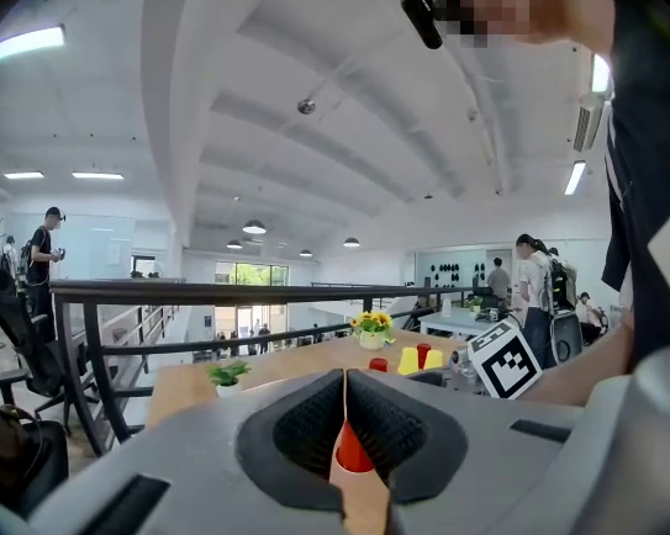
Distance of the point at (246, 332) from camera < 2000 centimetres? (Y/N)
Y
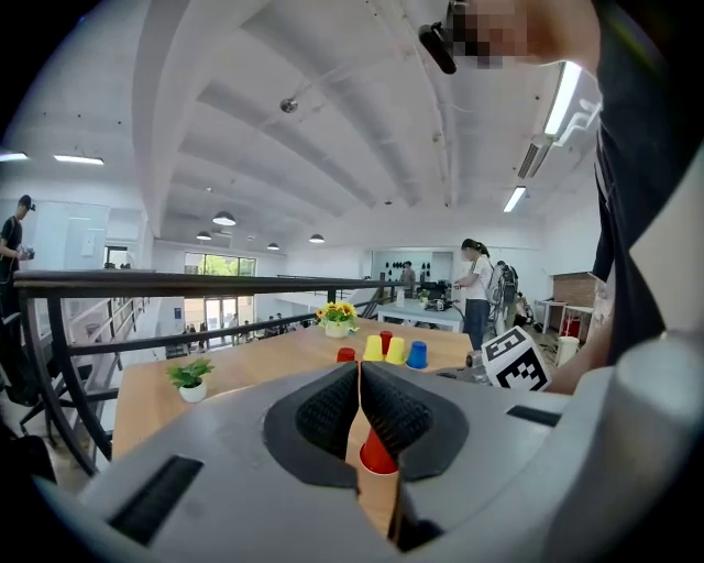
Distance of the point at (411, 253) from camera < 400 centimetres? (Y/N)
N
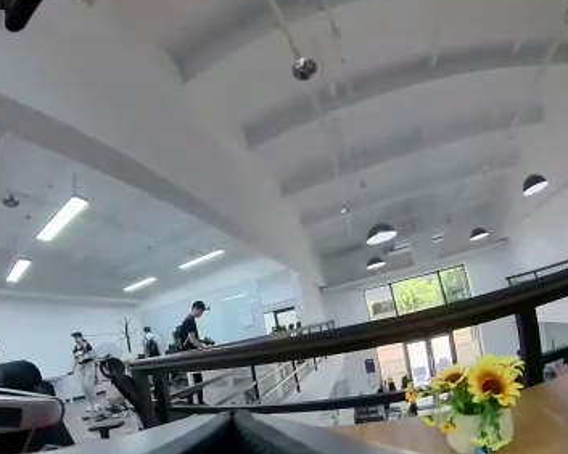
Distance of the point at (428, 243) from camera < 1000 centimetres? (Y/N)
Y
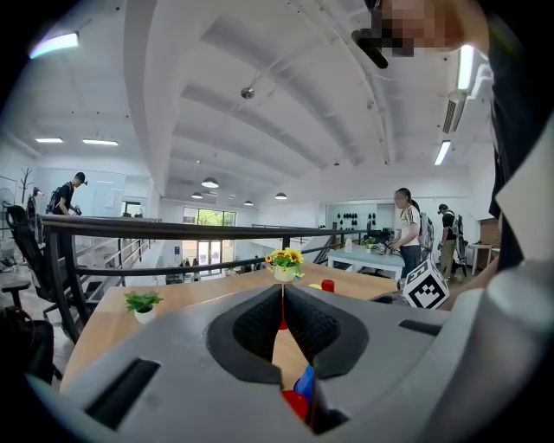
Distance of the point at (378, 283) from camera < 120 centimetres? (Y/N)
Y
